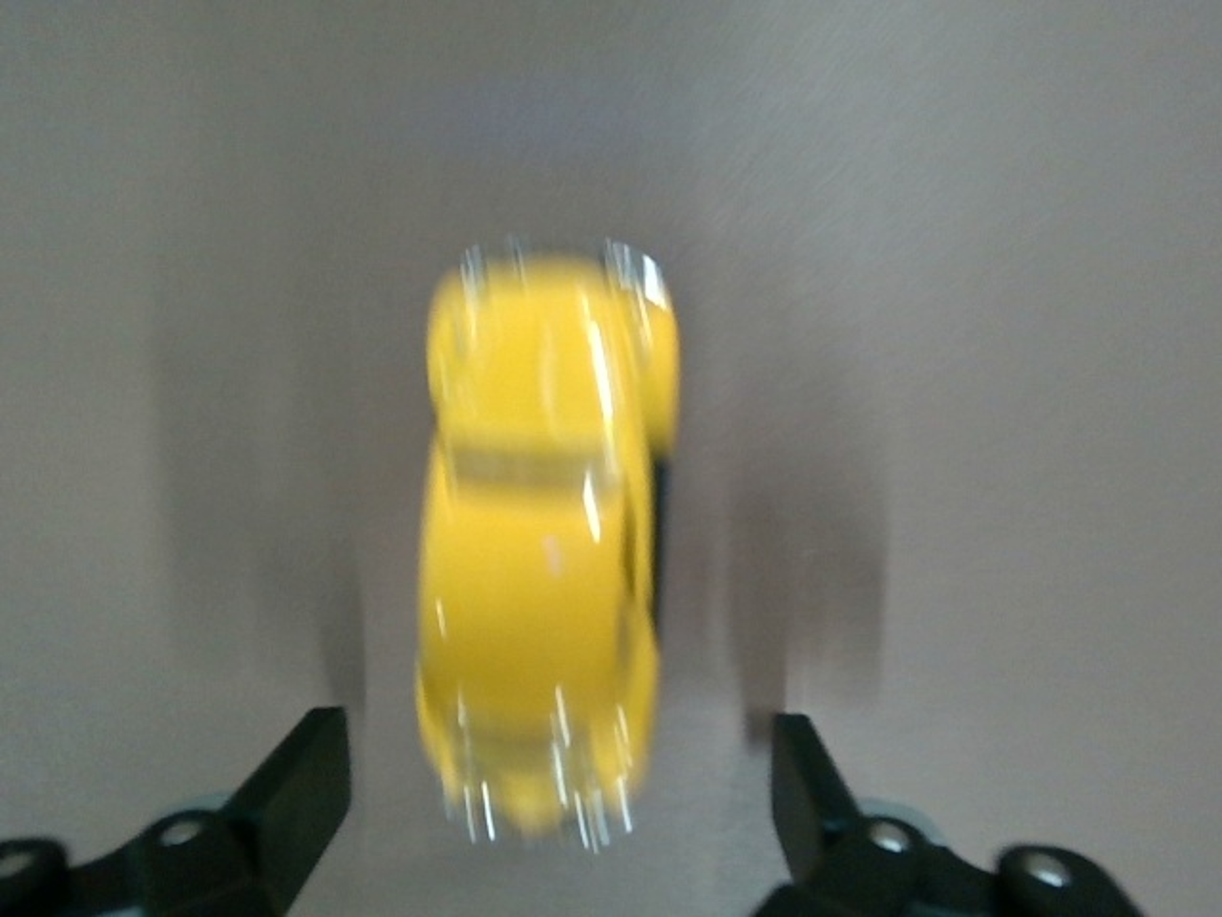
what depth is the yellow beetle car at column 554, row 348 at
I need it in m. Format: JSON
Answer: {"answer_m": 0.115}
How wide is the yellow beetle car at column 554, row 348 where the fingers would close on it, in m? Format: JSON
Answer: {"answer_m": 0.037}
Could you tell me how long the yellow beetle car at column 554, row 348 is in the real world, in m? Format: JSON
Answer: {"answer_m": 0.122}
